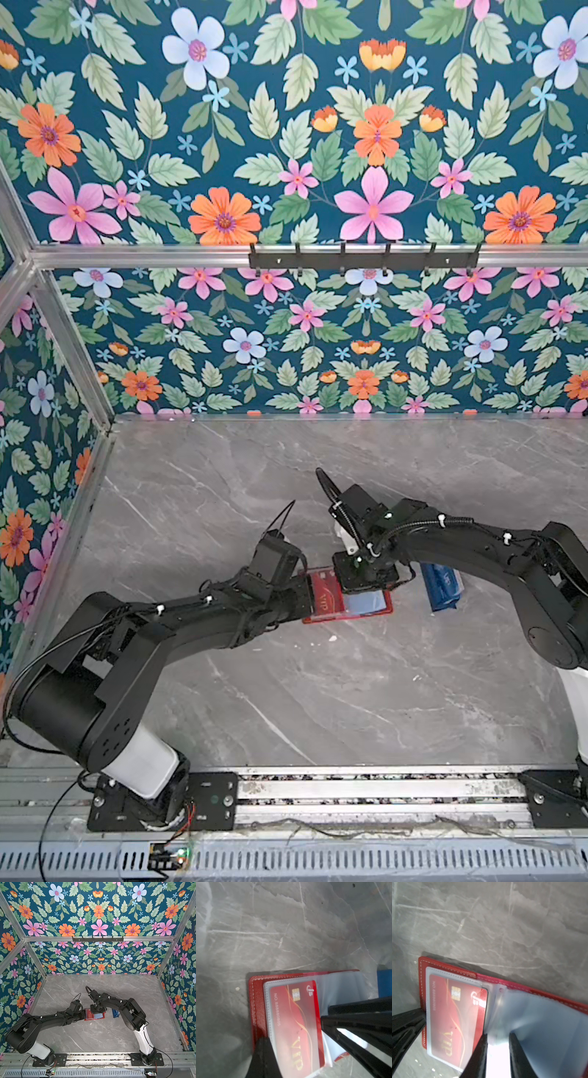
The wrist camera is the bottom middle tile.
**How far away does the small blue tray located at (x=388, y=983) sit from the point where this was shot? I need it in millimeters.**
roughly 222 millimeters

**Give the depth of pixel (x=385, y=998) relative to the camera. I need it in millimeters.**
roughly 124 millimeters

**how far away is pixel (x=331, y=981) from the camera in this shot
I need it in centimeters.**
roughly 14.8 centimeters

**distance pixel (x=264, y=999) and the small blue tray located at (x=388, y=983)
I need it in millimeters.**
roughly 216 millimeters

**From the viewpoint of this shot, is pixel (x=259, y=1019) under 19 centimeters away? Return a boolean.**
true

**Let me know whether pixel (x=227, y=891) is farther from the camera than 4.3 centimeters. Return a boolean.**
true

